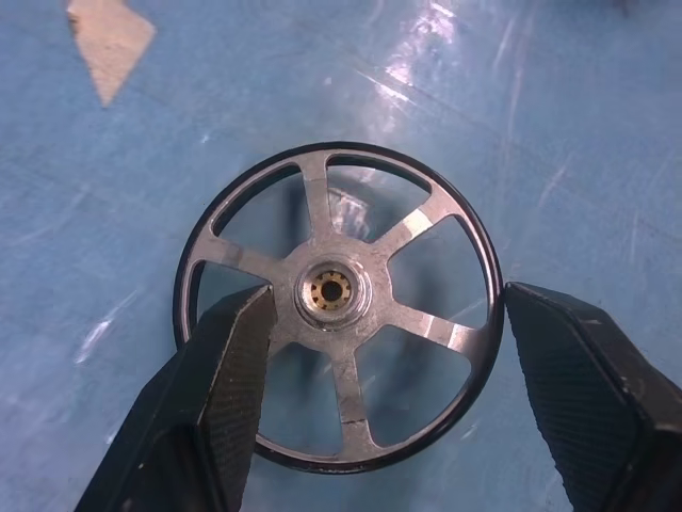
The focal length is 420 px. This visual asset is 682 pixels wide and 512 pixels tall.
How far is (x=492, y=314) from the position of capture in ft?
0.338

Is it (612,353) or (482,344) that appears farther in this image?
(482,344)

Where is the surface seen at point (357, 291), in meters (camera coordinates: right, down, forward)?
(0.004, 0.008, 0.100)

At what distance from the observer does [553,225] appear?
15.5 cm

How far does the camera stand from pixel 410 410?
0.455 feet

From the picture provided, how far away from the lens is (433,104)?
14.8 cm

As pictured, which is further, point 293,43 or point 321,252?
point 293,43

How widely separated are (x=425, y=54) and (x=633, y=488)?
139mm

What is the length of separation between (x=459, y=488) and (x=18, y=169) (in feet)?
0.568

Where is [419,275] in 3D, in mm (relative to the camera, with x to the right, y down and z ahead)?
(26, 6, 144)

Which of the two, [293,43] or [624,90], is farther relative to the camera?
[624,90]

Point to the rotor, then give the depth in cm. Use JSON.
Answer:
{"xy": [338, 308], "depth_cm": 10.1}

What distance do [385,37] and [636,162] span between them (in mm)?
110

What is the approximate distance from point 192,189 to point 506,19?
0.431ft

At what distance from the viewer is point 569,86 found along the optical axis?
0.529 ft

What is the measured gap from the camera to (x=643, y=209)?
163 millimetres

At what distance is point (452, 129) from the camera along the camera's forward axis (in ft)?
0.489

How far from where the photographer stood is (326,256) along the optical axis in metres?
0.100
